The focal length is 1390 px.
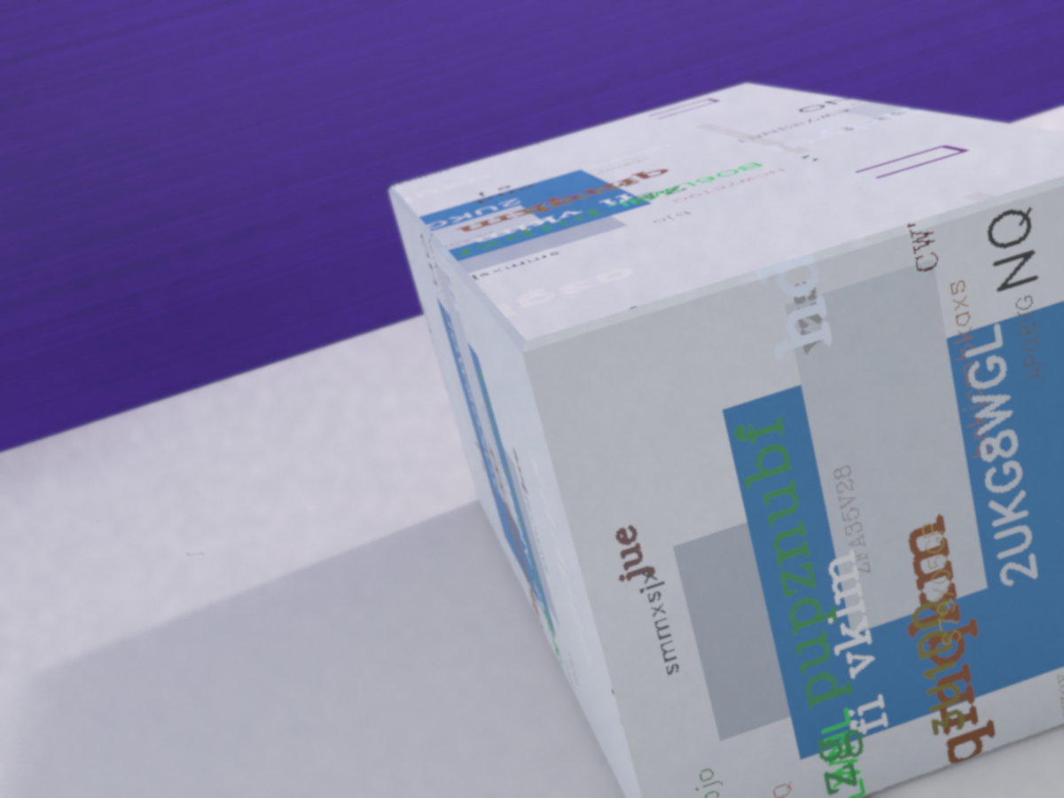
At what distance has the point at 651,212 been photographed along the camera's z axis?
0.582 feet

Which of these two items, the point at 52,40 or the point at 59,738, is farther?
the point at 52,40

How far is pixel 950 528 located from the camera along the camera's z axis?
0.498 feet

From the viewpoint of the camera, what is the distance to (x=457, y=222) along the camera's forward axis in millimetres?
204

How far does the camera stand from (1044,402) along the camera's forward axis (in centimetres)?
15.0

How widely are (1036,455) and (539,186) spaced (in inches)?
3.61

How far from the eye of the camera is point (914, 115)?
193 mm

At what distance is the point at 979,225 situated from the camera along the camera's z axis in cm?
14.3

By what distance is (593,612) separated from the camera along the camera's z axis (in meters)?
0.146

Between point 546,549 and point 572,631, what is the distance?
0.035 ft

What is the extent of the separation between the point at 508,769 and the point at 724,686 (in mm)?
44

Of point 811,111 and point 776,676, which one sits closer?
point 776,676

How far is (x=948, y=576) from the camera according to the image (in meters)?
0.153

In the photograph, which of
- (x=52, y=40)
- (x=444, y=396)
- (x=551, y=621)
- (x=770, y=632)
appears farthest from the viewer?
(x=52, y=40)

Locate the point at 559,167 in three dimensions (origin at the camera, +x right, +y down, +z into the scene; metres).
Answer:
(0.004, -0.038, 0.227)

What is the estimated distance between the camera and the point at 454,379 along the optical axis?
0.777 feet

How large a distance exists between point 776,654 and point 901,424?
2.9 cm

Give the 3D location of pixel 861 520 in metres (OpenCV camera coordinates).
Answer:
(0.035, 0.013, 0.149)

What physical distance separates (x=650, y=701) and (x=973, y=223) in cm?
6.1

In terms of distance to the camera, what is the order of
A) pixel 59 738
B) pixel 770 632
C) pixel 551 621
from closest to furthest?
pixel 770 632
pixel 551 621
pixel 59 738

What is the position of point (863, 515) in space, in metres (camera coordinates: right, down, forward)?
(0.036, 0.013, 0.149)

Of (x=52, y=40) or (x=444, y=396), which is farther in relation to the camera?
(x=52, y=40)

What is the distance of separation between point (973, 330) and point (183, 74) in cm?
42.9
